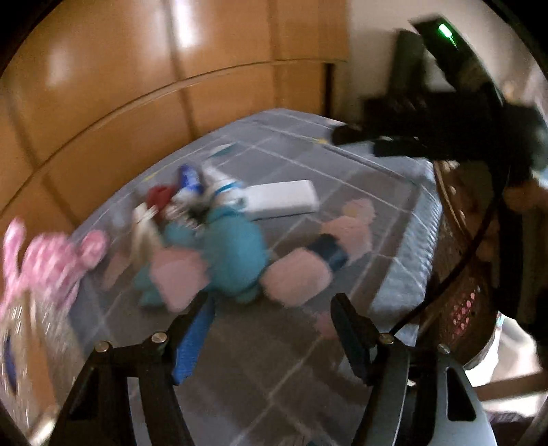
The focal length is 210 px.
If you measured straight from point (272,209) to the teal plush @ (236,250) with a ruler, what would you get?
About 0.113 meters apart.

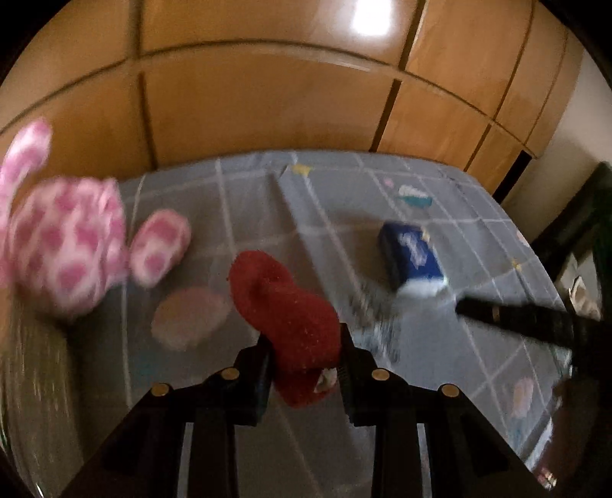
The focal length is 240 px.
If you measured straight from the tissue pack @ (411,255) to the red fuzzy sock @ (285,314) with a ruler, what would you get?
About 0.149 meters apart.

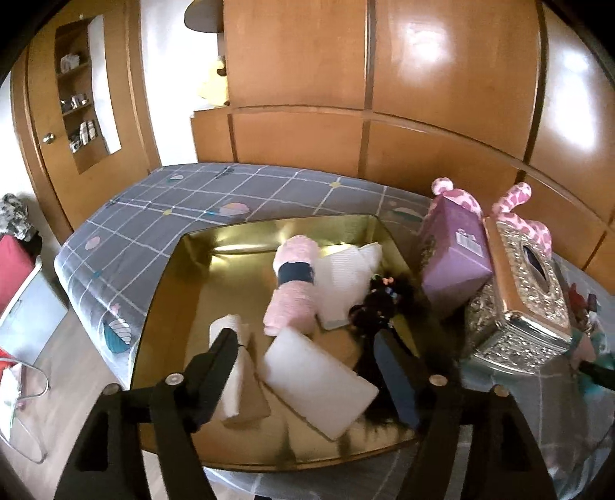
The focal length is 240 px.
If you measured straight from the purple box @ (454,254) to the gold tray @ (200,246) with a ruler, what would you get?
About 0.318 meters apart.

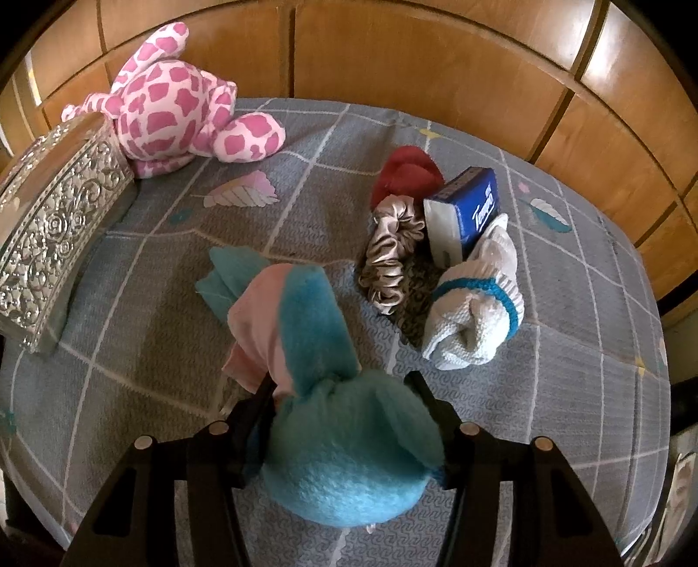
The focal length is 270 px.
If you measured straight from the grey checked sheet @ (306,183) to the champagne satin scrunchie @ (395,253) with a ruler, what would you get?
About 0.112 meters apart.

